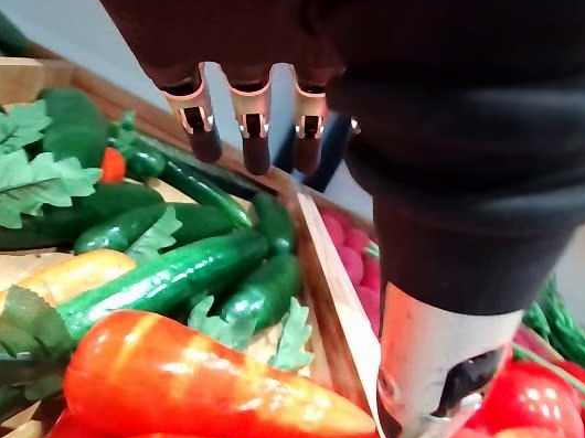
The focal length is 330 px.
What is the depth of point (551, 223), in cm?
5.3
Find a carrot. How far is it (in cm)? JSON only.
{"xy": [205, 387], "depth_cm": 12.6}
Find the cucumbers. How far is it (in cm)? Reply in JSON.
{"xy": [177, 277], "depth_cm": 20.6}
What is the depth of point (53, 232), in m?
0.225
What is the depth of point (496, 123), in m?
0.045
